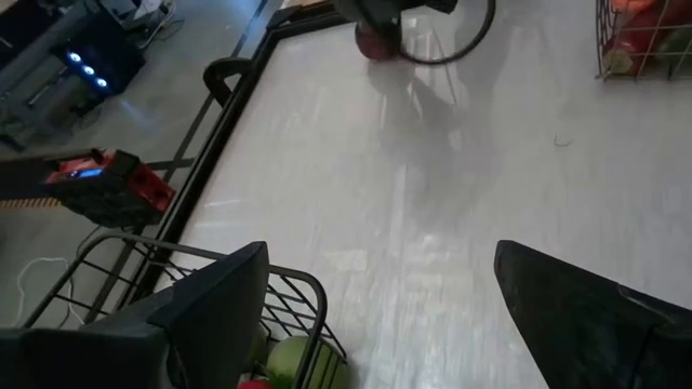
The displacement from the fingertips to the green fruit at [287, 352] in the end-effector frame is fifty-seven millimetres left, one hundred forty-two millimetres down and one hundred eight millimetres forward.
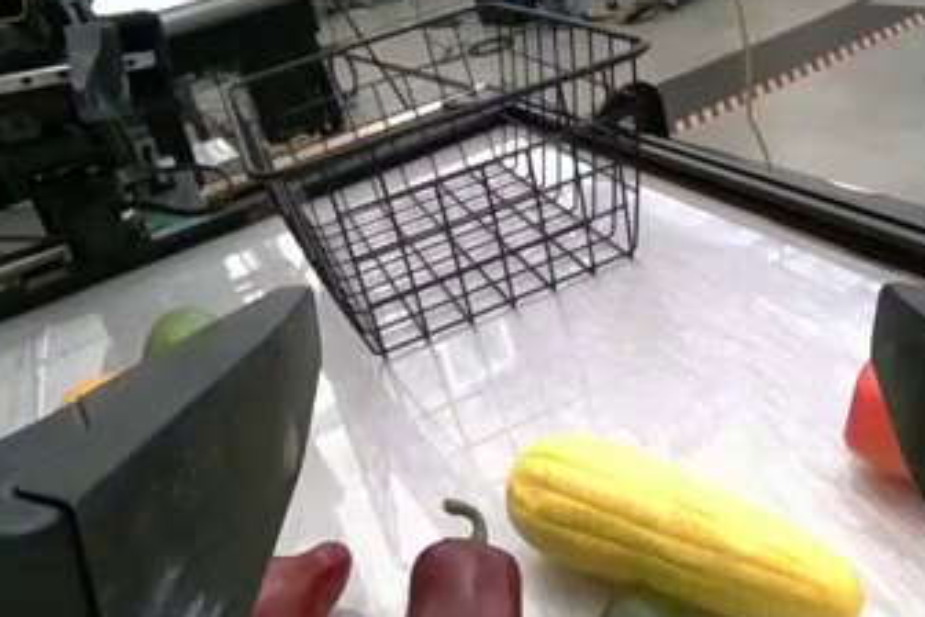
The displacement from the fingertips to the red pepper at [463, 615] in the end-effector frame is twenty-five millimetres left, one hundred fifty millimetres down and ninety-nine millimetres forward.
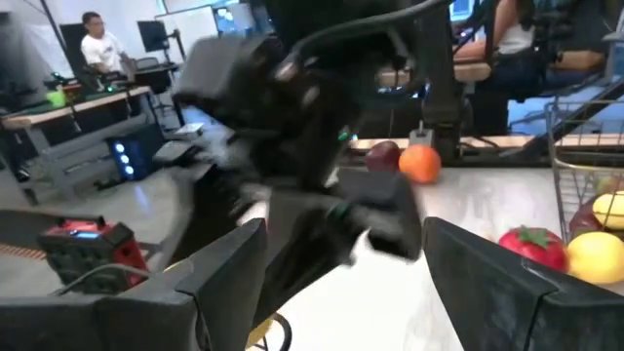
The displacement from the fingertips to the yellow lemon at [597, 248] in the end-effector frame is two hundred ninety-one millimetres right, one hundred twenty-nine millimetres down and one hundred ninety-four millimetres forward.
